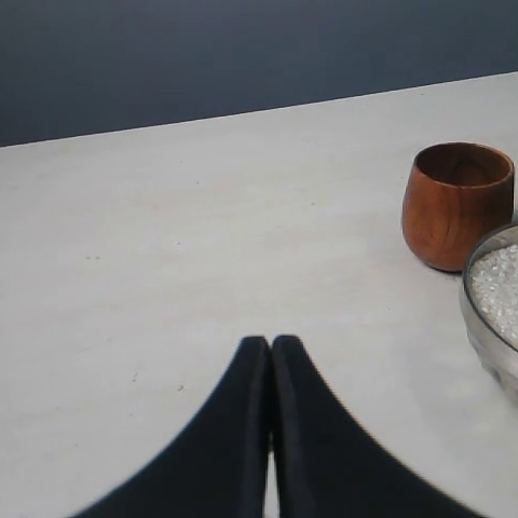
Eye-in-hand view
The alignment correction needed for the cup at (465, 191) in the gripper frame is 5 inches right and 1 inch down.
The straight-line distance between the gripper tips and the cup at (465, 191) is 11 inches.
